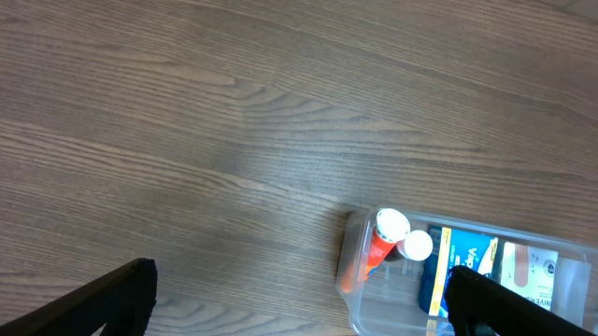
Distance of the spot at pixel x=482, y=163 from the lens? 44.3 centimetres.
What's the range from the camera to the spot at pixel x=571, y=160? 46.9 centimetres.
Could you work out the distance between the spot at pixel x=46, y=116 and the spot at pixel x=571, y=160? 73.3 centimetres.
Estimate the distance that separates the spot at pixel x=559, y=50 and the spot at pixel x=363, y=249. 47.4 centimetres.
